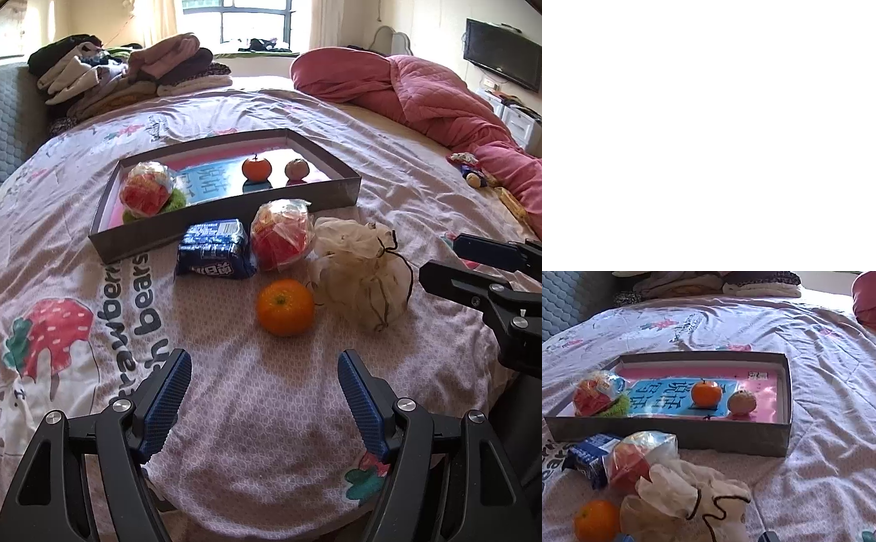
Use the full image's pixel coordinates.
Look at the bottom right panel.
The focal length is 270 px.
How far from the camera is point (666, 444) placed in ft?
0.714

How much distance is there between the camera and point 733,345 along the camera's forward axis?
0.580 m

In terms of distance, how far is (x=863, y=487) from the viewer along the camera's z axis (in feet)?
0.700

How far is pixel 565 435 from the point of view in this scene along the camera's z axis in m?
0.318

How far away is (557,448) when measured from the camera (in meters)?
0.299

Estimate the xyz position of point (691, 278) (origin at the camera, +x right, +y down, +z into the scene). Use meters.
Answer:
(-0.087, -0.709, 1.357)

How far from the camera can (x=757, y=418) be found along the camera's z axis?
1.029 feet

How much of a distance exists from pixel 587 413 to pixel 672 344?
0.342 meters

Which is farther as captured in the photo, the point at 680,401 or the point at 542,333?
the point at 542,333

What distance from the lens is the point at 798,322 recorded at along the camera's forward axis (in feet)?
2.331

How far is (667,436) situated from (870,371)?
428 mm

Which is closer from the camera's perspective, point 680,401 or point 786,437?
point 786,437

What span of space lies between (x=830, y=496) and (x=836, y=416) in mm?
144

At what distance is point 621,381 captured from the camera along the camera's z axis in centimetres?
34.7

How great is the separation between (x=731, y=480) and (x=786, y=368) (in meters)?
0.262

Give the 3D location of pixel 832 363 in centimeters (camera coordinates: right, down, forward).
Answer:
(23.4, -9.3, 47.8)

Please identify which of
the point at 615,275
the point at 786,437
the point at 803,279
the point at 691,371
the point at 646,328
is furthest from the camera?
the point at 803,279

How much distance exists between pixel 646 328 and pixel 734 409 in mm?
538

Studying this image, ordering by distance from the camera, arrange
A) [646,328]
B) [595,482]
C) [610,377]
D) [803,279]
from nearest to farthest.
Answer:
1. [595,482]
2. [610,377]
3. [646,328]
4. [803,279]

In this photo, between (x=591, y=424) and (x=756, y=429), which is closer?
(x=756, y=429)

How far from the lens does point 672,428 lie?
274 mm

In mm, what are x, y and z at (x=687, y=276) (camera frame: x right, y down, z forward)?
(-108, -719, 1358)

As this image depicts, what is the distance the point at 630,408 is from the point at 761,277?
1.156m
